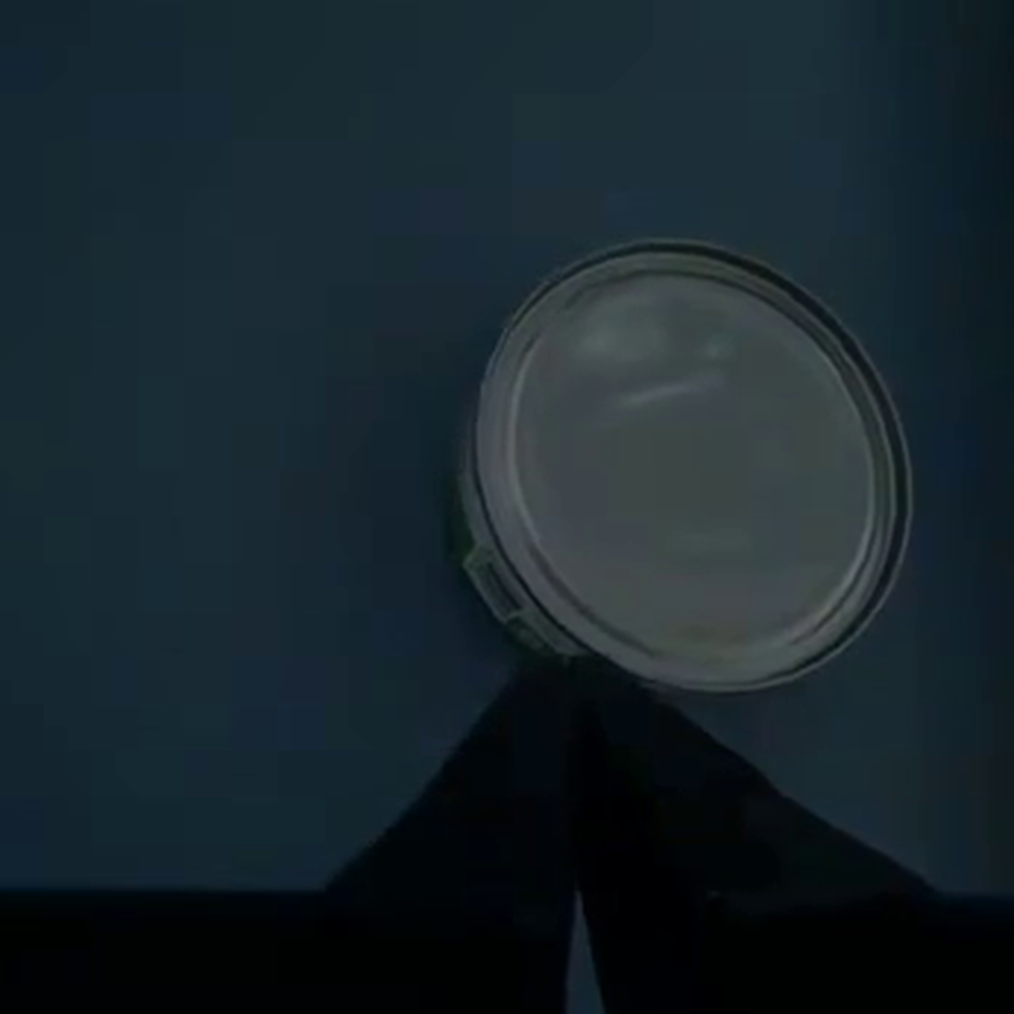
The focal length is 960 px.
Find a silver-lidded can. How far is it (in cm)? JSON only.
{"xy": [684, 458], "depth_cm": 17.7}
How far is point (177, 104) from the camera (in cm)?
20.7
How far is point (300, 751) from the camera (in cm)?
18.0
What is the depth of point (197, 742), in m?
0.176
